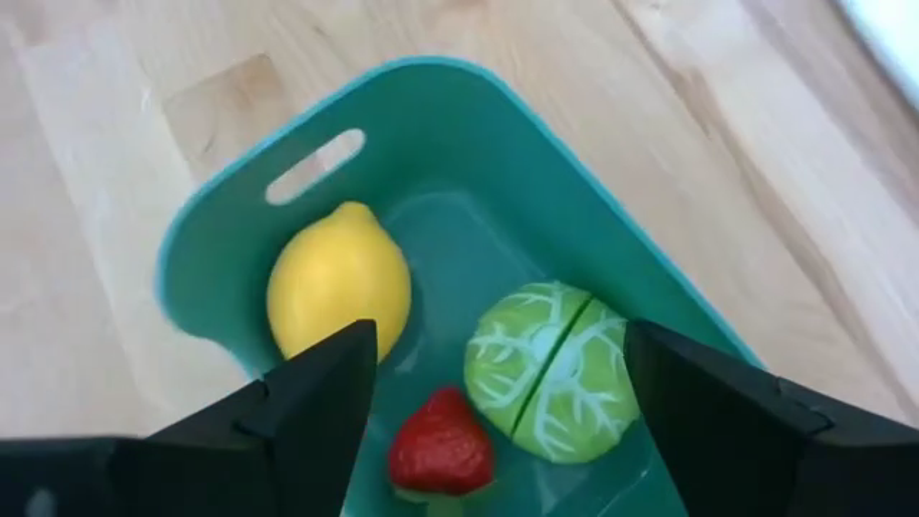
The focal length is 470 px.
Horizontally, the yellow lemon located at <339, 282> is offset from the gripper to the left.
To line the gripper up with the red strawberry located at <441, 454>, it needs to move 1.6 centimetres to the left.
The container located at <498, 216> is located 7.0 centimetres from the end effector's fingertips.
Along the tool axis, the yellow lemon located at <339, 282> sits beyond the tool tip by 2.5 centimetres.
